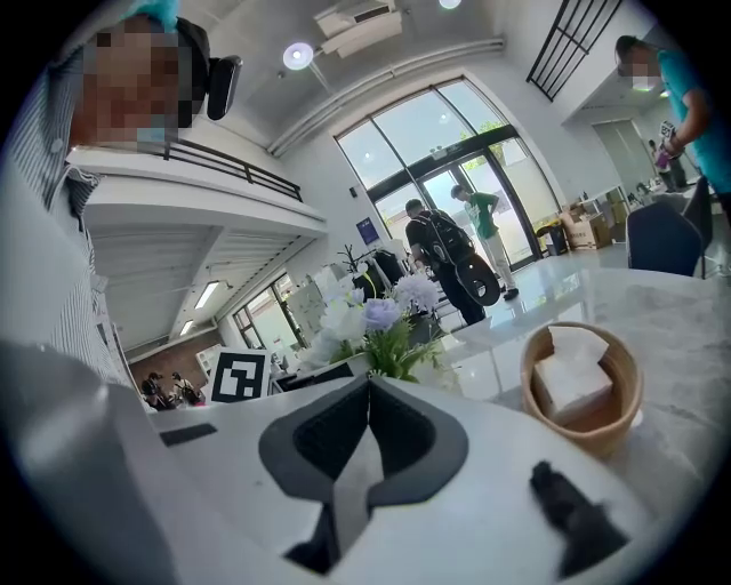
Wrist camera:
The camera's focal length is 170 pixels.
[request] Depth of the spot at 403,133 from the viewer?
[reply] Approximately 9.2 ft.
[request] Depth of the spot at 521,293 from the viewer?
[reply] Approximately 6.5 ft.
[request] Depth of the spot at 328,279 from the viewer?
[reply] Approximately 9.9 ft.
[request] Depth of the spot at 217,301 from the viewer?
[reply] Approximately 12.7 ft.
